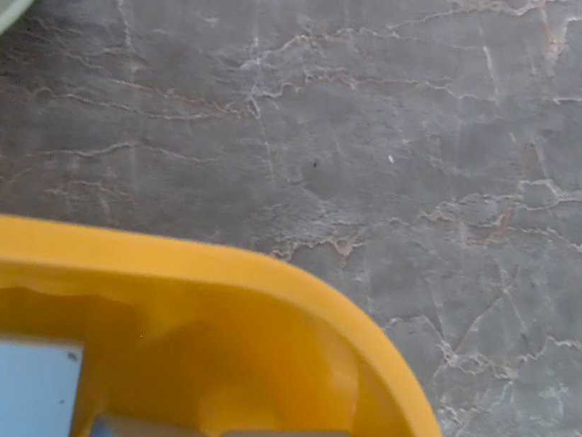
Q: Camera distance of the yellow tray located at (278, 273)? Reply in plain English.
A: It's roughly 8.1 cm from the lens.
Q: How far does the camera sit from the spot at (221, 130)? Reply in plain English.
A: The depth is 14.9 cm.
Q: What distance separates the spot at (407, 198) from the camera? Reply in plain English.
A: It's about 17.2 cm away.
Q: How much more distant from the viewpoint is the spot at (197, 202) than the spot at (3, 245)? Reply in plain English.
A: Around 7.8 cm, I think.
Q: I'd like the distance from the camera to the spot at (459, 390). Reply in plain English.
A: Roughly 17.1 cm from the viewpoint.
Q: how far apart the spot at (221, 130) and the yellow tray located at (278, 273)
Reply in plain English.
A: Roughly 7.9 cm in a straight line.
